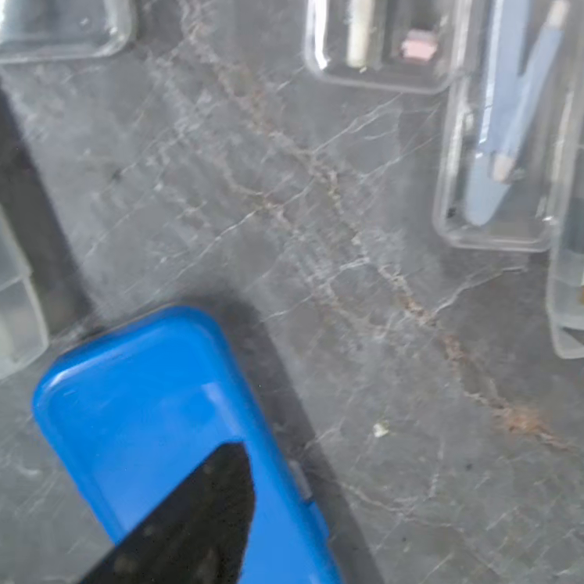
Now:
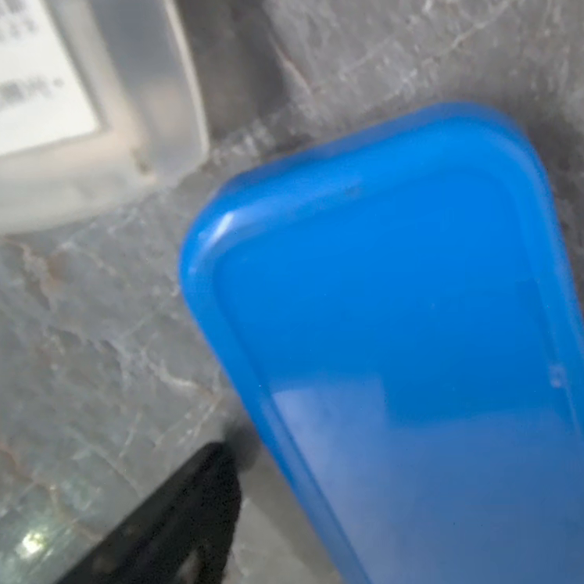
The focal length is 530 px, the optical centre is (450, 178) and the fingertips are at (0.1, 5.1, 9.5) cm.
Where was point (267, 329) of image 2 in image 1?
[81, 429]
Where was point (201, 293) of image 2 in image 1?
[44, 416]
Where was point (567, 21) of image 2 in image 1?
[235, 257]
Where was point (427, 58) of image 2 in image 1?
[165, 282]
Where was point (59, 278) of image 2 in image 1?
out of view
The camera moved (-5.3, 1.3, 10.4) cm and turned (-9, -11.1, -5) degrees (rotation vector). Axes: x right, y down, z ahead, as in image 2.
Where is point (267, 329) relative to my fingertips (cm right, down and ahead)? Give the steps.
In image 1: (81, 429)
Lens distortion: small
Without the rotation = (81, 429) rotated by (9, 11.1, 5) degrees = (217, 290)
Parallax in x = 217 - 267 = -50 px
Pixels from centre = 217 - 450 = -233 px
Depth = (focal length * move right - pixels from centre * move ahead) / parallax = (530 * (-5.3) - (-233) * 10.4) / (-50) = (-2809 - (-2423.2)) / (-50) = -385.8 / (-50) = 7.7 cm
Right of the camera = (x - centre x) * depth / focal length = (267 - 450) * 7.7 / 530 = -2.7 cm
Down from the camera = (y - centre y) * depth / focal length = (329 - 178) * 7.7 / 530 = 2.2 cm
From the fingertips = (right, down, depth) - fingertips = (-2.7, 2.2, 7.7) - (0.1, 5.1, 9.5) = (-2.8, -2.9, -1.8) cm
Between the fingers? no
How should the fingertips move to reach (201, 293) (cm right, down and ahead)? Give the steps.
In image 1: (44, 416)
Lens distortion: small, but non-square pixels can throw off triangulation
Depth by eye: about 7.5 cm
Right of the camera = (x - centre x) * depth / focal length = (201 - 450) * 7.5 / 530 = -3.5 cm
Down from the camera = (y - centre y) * depth / focal length = (293 - 178) * 7.5 / 530 = 1.6 cm
From the fingertips = (right, down, depth) - fingertips = (-3.5, 1.6, 7.5) - (0.1, 5.1, 9.5) = (-3.6, -3.5, -2.0) cm
Between the fingers? no
